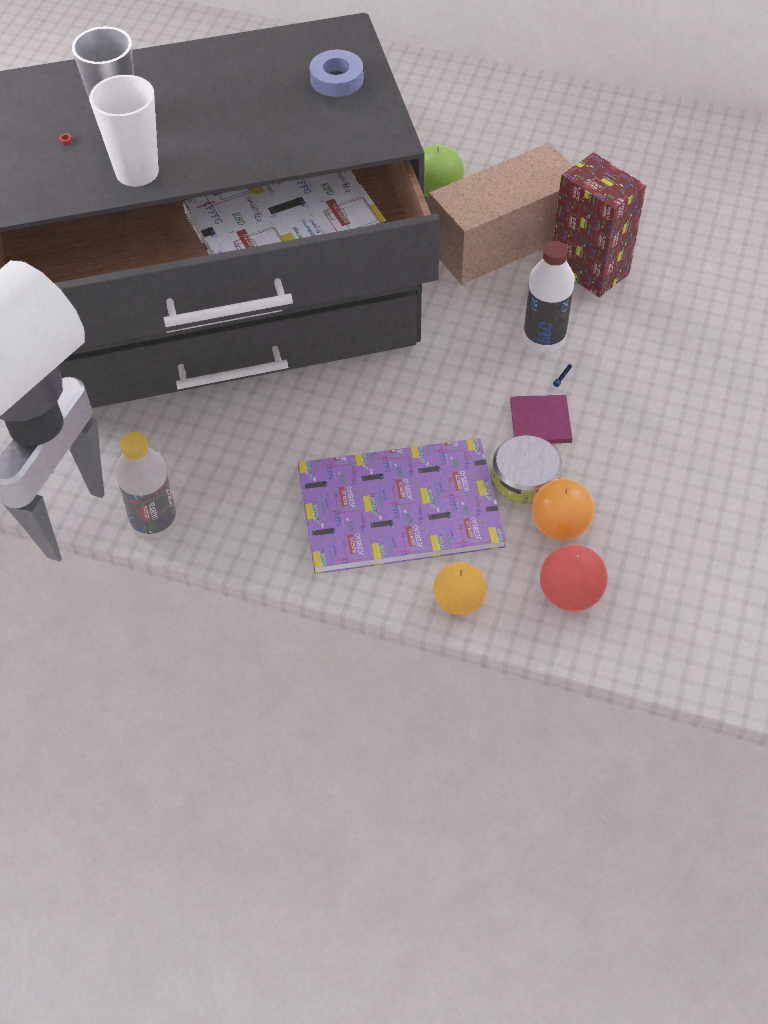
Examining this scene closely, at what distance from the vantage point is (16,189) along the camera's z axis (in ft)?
5.017

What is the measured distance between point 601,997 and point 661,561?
700 mm

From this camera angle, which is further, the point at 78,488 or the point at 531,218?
the point at 531,218

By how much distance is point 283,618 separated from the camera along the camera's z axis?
7.503ft

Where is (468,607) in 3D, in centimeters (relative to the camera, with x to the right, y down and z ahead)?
(9.5, 10.8, 154.3)

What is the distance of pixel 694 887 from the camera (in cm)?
201.7

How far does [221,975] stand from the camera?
1.949 m

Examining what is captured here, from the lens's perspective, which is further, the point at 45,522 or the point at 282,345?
the point at 282,345

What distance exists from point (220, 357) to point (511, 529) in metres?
0.430

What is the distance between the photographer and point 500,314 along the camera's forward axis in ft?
6.057

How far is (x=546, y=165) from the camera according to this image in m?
1.869

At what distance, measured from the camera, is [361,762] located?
7.008 ft

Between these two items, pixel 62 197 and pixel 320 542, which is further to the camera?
pixel 320 542

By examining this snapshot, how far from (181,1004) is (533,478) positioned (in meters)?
0.915

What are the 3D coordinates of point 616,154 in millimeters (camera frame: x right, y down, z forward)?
(346, -531, 2029)

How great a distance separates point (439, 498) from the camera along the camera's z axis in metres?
1.654

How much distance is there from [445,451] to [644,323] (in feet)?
1.165
